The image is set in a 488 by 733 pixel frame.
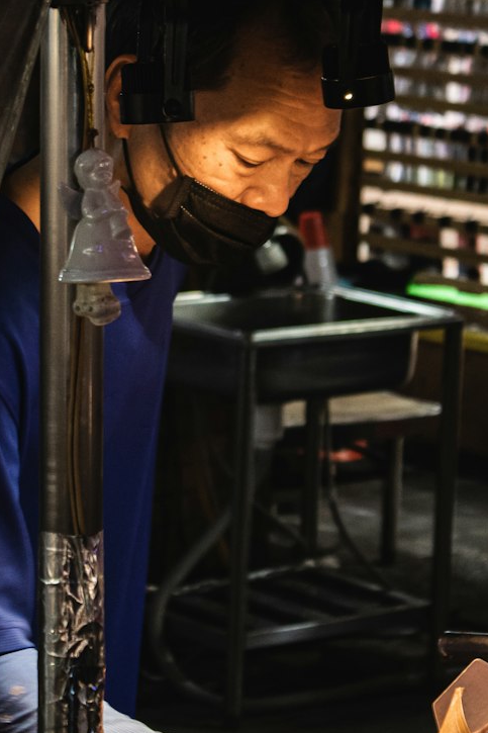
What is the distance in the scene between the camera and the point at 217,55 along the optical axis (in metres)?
2.28

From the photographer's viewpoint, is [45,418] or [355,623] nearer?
[45,418]

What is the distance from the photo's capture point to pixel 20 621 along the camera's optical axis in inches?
83.6

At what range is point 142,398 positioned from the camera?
2.54m

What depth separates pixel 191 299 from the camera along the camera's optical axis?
5.97 metres

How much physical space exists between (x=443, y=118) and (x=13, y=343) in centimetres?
745

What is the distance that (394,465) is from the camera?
7.14 m

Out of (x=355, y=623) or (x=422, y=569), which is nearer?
(x=355, y=623)

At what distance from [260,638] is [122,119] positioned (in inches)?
154

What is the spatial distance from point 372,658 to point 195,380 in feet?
4.07

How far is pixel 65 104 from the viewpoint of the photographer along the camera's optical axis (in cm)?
161

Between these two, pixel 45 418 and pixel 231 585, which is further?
pixel 231 585

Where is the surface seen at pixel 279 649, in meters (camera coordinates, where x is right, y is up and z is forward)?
(0.12, -0.97, 6.33)

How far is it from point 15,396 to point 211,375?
3334 millimetres

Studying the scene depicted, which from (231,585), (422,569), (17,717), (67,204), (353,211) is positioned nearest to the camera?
(67,204)

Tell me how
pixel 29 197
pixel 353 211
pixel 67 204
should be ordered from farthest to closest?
pixel 353 211, pixel 29 197, pixel 67 204

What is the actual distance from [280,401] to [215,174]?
328 centimetres

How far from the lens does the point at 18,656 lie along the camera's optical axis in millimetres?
2076

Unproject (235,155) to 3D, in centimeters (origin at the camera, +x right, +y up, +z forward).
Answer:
(-1, 27, 231)

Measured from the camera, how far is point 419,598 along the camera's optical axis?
6.62 metres

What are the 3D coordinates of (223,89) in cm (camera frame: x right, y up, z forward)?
(-3, 35, 228)

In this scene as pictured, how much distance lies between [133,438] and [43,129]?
96 centimetres

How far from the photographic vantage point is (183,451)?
6.22 metres
